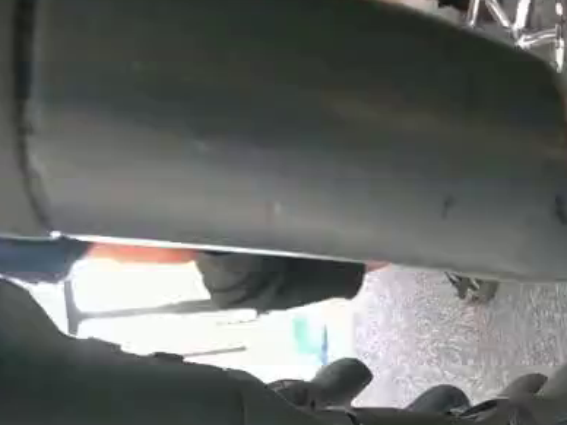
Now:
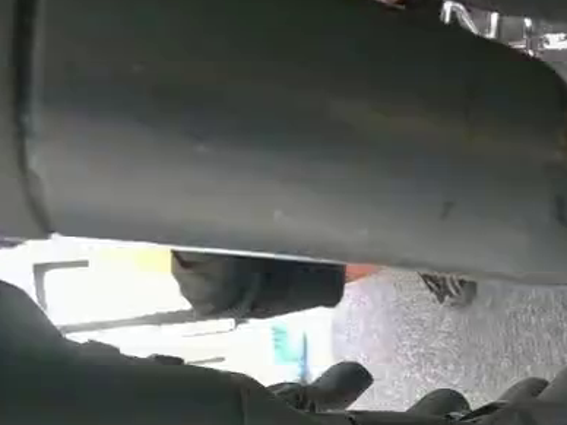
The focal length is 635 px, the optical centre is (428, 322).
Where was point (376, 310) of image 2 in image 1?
[396, 303]
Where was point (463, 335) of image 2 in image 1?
[485, 330]
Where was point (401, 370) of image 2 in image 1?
[420, 364]
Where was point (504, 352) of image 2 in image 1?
[526, 349]
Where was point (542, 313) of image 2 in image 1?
[566, 309]
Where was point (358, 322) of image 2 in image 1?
[378, 315]
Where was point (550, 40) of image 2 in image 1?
out of view
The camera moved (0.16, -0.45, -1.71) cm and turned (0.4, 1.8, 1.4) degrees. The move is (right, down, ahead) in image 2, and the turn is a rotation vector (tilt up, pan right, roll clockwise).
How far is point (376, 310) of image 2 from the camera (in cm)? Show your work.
Same point in image 1: (396, 303)
Lens distortion: small
Corrected for the turn = (396, 303) rotated by (-0.4, -1.8, -1.4) degrees = (376, 308)
Parallax in y = 308 − 310 = -2 px, too small to triangulate
Depth ≈ 214.5 cm
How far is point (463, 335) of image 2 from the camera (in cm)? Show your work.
Same point in image 1: (485, 330)
Lens distortion: small
Corrected for the turn = (485, 330) rotated by (-0.4, -1.8, -1.4) degrees = (465, 333)
Parallax in x = 465 − 463 = 2 px, too small to triangulate
Depth ≈ 152.5 cm
